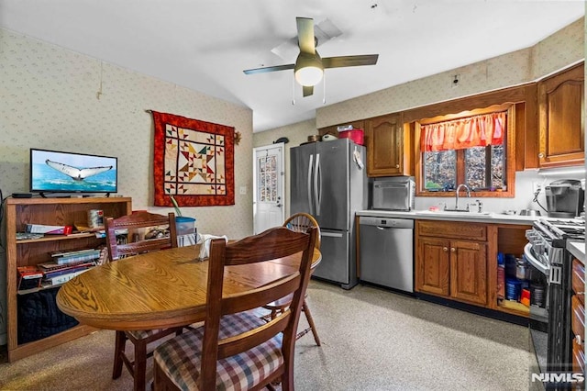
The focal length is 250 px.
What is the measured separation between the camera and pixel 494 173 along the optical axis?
2.77 m

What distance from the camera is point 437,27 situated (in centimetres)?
204

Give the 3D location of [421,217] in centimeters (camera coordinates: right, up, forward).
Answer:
(134, -24, 264)

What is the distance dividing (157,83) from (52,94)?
984 mm

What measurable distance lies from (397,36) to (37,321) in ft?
11.9

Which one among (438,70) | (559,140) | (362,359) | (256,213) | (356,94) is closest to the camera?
(362,359)

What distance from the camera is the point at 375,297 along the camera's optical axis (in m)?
2.76

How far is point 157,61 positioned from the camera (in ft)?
8.30

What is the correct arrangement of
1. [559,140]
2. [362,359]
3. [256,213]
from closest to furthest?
[362,359]
[559,140]
[256,213]

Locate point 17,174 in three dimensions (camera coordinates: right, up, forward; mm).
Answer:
(-2240, 168, 2041)

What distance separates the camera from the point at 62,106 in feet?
7.43

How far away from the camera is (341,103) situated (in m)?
3.68

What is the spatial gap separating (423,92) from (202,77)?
2.57 m

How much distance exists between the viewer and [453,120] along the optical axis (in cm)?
296

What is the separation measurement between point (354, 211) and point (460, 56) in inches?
75.6

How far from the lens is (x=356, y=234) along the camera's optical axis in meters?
3.13

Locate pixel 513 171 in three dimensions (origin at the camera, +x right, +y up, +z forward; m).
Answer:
(2.29, 0.25, 2.62)

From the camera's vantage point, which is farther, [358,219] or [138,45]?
[358,219]

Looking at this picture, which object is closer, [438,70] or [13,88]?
[13,88]

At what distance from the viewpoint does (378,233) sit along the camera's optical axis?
9.62ft

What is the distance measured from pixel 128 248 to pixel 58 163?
1.20 metres

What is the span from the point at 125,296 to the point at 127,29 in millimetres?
2195
